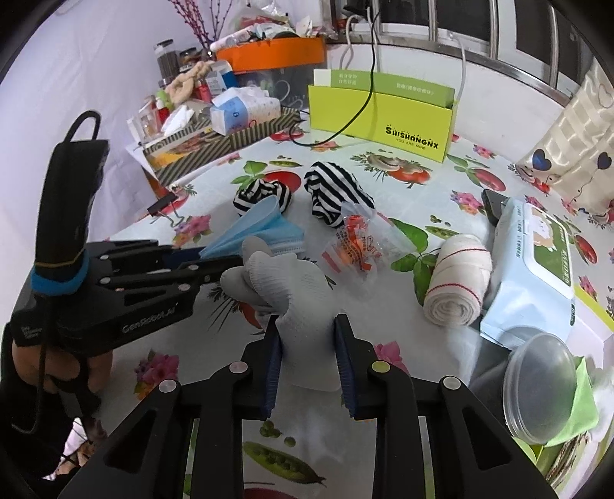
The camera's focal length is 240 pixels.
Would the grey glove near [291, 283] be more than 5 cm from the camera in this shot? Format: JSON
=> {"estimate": true}
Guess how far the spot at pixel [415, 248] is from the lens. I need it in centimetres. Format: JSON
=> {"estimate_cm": 18.8}
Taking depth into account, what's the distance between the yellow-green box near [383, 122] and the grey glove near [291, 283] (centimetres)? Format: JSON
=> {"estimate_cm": 35.9}
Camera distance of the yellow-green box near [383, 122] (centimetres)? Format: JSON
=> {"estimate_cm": 33.2}
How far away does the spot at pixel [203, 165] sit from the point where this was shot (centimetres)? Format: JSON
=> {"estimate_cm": 37.0}
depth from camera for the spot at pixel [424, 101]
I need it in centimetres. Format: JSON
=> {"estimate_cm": 26.2}
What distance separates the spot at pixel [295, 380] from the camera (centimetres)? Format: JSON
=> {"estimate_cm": 11.3}
